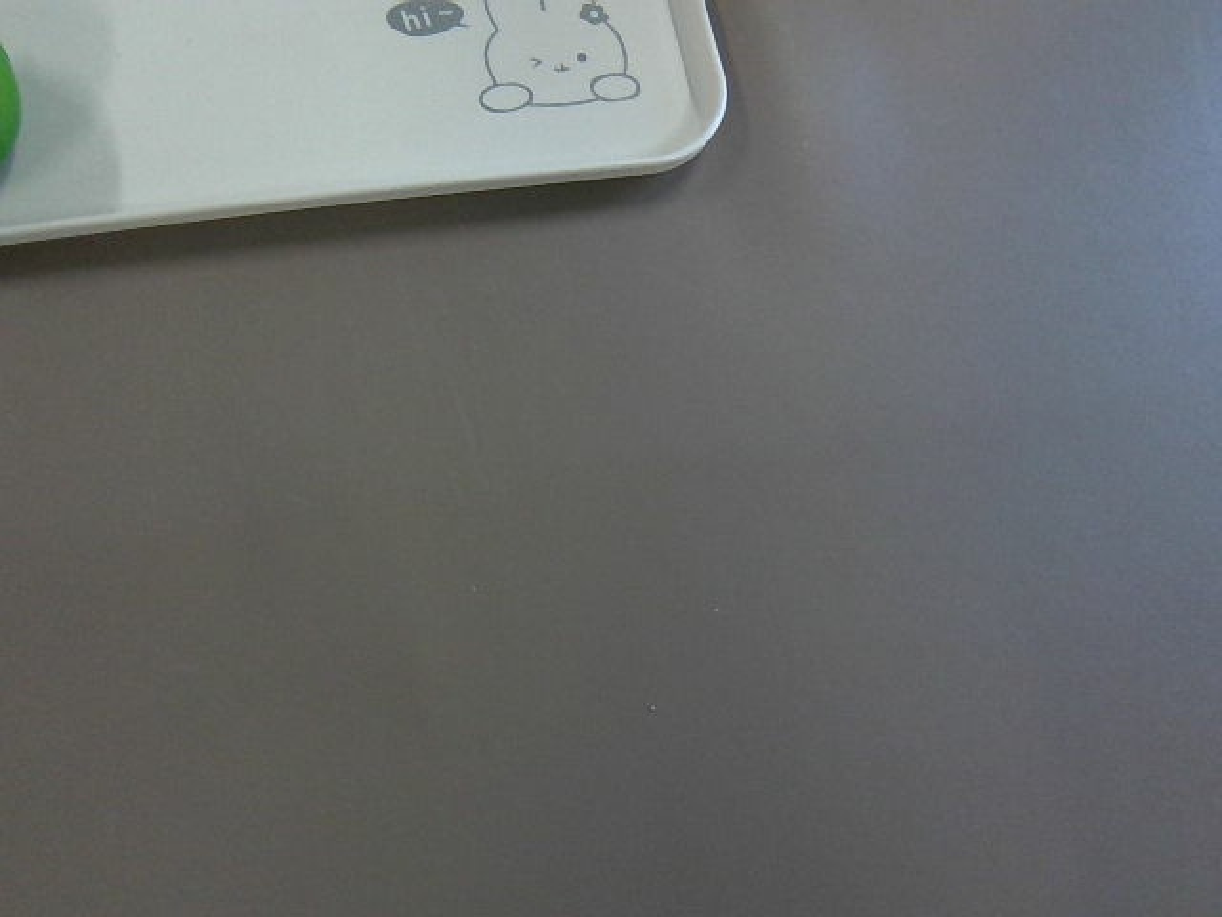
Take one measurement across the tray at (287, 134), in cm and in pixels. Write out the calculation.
Actual span ≈ 24.2 cm
Edge pixels: (20, 123), (720, 123)
Span in pixels = 720 − 20 = 700 px
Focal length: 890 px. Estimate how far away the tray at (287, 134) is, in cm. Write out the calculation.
Distance = focal length × actual span ÷ span in pixels = 890 × 24.2 ÷ 700 = 30.8 cm
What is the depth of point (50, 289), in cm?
28.7
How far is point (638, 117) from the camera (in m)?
0.330
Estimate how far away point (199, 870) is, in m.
0.249
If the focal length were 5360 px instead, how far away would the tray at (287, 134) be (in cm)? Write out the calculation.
Distance = focal length × actual span ÷ span in pixels = 5360 × 24.2 ÷ 700 = 185.3 cm
